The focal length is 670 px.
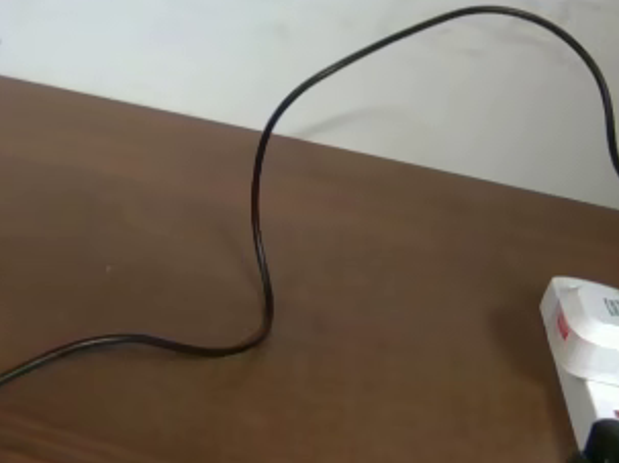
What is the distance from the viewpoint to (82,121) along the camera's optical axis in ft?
1.900

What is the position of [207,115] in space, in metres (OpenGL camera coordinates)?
(-0.099, 0.113, -0.635)

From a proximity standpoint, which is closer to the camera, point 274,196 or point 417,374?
point 417,374

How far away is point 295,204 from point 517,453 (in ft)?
0.832

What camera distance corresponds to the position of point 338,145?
2.096 feet

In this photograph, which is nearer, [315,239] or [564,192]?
[315,239]

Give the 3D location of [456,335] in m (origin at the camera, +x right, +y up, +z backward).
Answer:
(0.090, -0.064, -0.420)

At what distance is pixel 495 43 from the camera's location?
57.9 centimetres

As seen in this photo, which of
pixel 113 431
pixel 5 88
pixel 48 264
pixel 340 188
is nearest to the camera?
pixel 113 431

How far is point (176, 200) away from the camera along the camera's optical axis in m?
0.494

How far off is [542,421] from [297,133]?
0.360 metres

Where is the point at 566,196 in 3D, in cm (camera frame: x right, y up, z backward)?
(24.3, 3.4, -64.4)

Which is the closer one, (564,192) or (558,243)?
(558,243)

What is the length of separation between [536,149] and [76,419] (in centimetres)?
47.9

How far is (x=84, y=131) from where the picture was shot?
0.564 m

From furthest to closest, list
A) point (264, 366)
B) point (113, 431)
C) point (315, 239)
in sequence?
point (315, 239) > point (264, 366) > point (113, 431)

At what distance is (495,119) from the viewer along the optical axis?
61.2cm

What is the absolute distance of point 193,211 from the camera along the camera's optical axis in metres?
0.484

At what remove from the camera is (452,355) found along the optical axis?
40.0 centimetres

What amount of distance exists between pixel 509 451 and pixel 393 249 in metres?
0.185

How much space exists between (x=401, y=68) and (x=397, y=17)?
46 millimetres

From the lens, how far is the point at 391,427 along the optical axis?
341 mm

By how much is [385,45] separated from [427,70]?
1.75 inches
